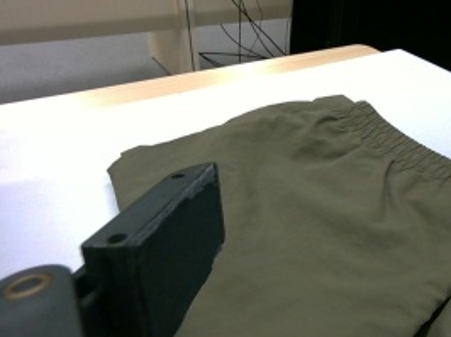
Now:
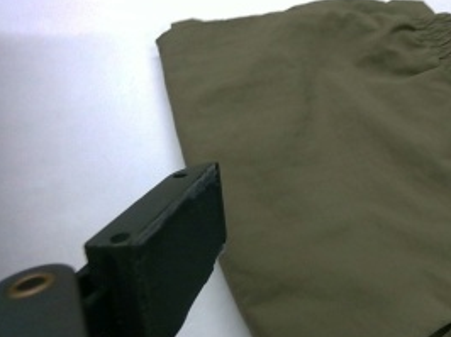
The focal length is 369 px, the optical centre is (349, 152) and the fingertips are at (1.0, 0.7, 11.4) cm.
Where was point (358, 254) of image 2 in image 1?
[307, 321]
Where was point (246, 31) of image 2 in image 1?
[188, 147]
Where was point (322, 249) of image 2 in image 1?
[274, 324]
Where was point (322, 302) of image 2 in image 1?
out of view
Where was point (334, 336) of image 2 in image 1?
out of view
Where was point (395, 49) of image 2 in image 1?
[322, 138]
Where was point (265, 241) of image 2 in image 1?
[219, 327]
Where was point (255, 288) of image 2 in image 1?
out of view
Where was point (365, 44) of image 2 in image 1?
[295, 139]
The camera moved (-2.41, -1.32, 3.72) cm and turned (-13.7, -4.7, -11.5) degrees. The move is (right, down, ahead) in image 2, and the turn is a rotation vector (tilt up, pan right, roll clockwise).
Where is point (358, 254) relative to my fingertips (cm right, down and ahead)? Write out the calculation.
Same point in image 1: (307, 321)
Lens distortion: small
Without the rotation = (307, 321) rotated by (13.7, 4.7, 11.5) degrees = (318, 215)
Shift in x = 318 - 358 = -40 px
Pixels from centre = 318 - 349 = -31 px
Depth = (focal length * move right - pixels from centre * move ahead) / shift = (369 * (-2.41) - (-31) * 3.72) / (-40) = (-889.29 - (-115.32)) / (-40) = -773.97 / (-40) = 19.3 cm
Right of the camera = (x - centre x) * depth / focal length = (358 - 349) * 19.3 / 369 = 0.5 cm
Down from the camera = (y - centre y) * depth / focal length = (254 - 152) * 19.3 / 369 = 5.3 cm
From the fingertips = (right, down, depth) - fingertips = (0.5, 5.3, 19.3) - (1.0, 0.7, 11.4) = (-0.5, 4.6, 7.9) cm
Would the fingertips close on that exact spot? no
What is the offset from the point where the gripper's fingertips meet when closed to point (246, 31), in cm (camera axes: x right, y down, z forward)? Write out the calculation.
Same point in image 1: (188, 147)
Lens distortion: small
Without the rotation = (188, 147) rotated by (13.7, 4.7, 11.5) degrees = (230, 29)
Shift in x = 230 - 246 = -16 px
Pixels from centre = 230 - 349 = -119 px
Depth = (focal length * move right - pixels from centre * move ahead) / shift = (369 * (-2.41) - (-119) * 3.72) / (-16) = (-889.29 - (-442.68)) / (-16) = -446.61 / (-16) = 27.9 cm
Right of the camera = (x - centre x) * depth / focal length = (246 - 349) * 27.9 / 369 = -7.8 cm
Down from the camera = (y - centre y) * depth / focal length = (31 - 152) * 27.9 / 369 = -9.1 cm
From the fingertips = (right, down, depth) - fingertips = (-7.8, -9.1, 27.9) - (1.0, 0.7, 11.4) = (-8.8, -9.8, 16.5) cm
Would the fingertips close on that exact spot? no
